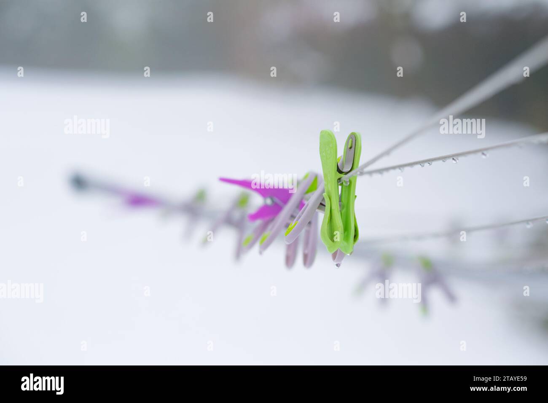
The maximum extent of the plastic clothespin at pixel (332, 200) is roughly 76 millimeters.
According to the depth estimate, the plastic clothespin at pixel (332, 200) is 391 millimeters from the camera.
